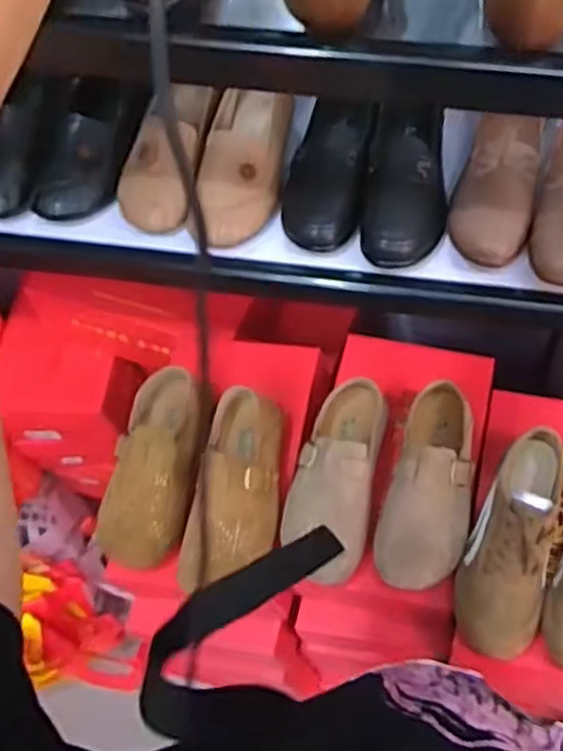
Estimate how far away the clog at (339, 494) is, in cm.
79.0
